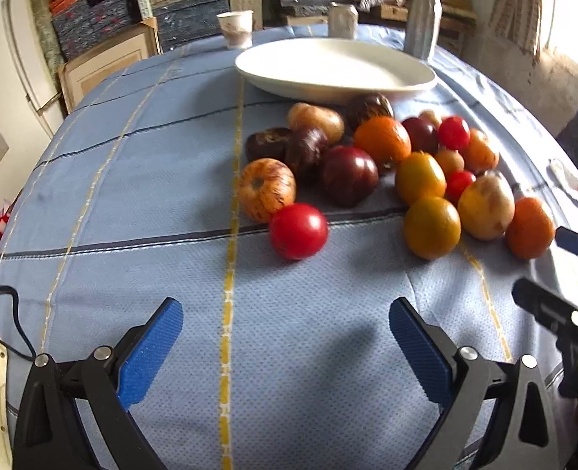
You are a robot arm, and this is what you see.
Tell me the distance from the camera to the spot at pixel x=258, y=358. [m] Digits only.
0.113

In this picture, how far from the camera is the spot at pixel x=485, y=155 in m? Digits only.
0.163

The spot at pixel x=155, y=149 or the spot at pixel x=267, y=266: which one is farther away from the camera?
spot at pixel x=155, y=149

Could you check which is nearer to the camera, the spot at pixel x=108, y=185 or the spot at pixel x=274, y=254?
spot at pixel x=274, y=254

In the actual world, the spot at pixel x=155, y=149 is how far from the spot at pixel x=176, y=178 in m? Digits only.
0.063

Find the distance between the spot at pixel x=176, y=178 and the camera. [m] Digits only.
0.193

